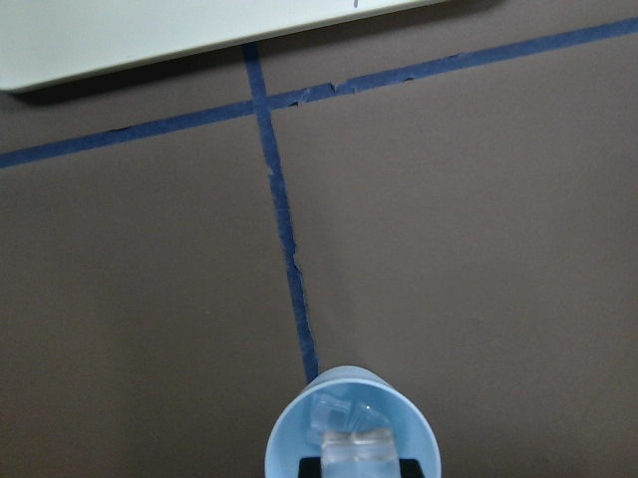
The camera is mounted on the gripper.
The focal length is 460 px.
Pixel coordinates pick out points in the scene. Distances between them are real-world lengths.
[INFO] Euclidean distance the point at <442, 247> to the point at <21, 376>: 28 cm
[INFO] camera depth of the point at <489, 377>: 28 cm
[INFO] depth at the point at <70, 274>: 30 cm
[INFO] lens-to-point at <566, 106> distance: 29 cm
